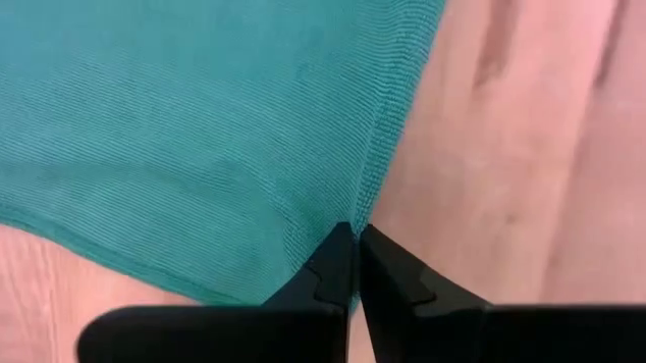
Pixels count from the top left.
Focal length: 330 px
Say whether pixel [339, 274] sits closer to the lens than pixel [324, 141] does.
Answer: yes
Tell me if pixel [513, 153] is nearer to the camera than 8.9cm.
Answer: no
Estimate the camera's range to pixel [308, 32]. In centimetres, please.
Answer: approximately 12.0cm
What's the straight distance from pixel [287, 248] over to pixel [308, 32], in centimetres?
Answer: approximately 7.9cm
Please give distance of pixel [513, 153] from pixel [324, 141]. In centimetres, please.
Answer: approximately 7.8cm
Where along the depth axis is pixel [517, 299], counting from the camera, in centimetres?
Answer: approximately 13.6cm
